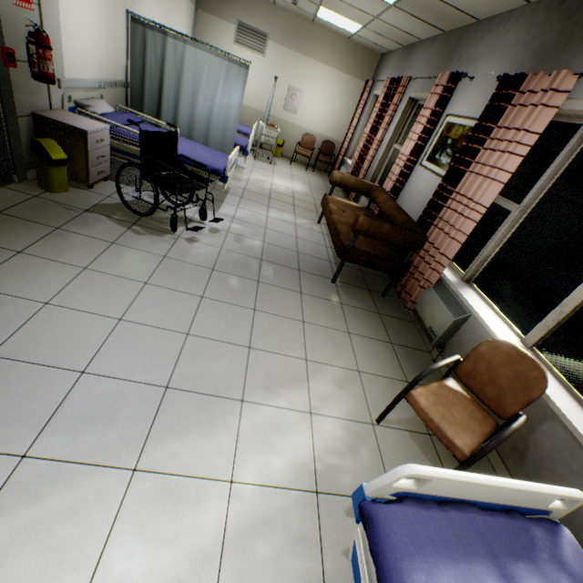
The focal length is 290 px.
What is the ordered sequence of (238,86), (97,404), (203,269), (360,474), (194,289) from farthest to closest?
(238,86) > (203,269) > (194,289) > (360,474) > (97,404)

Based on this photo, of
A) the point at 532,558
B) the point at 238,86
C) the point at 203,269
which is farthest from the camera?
the point at 238,86

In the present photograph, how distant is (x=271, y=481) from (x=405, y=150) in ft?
15.7

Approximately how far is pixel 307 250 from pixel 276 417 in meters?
2.74

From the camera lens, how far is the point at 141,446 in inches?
62.3

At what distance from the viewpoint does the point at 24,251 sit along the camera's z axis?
2439mm

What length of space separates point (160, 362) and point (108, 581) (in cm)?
111

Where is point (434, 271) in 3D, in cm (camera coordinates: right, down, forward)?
(162, -22, 330)

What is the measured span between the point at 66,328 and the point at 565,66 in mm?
4537

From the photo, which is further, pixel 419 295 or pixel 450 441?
pixel 419 295

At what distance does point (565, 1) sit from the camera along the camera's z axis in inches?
106

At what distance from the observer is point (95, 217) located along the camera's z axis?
3.19 metres

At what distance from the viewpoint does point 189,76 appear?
15.4ft

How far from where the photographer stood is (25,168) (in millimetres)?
3271

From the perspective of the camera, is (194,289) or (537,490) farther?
(194,289)

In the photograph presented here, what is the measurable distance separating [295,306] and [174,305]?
1.20 m

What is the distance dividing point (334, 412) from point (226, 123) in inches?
198

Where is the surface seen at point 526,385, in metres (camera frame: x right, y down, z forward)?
(1.50, 0.60, 1.86)

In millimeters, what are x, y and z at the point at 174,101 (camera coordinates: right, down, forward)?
(-1965, -3189, 4895)

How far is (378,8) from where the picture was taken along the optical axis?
4859mm

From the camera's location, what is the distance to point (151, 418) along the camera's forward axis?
171 cm

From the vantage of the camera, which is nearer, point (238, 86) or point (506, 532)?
point (506, 532)

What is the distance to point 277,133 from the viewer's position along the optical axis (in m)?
7.45
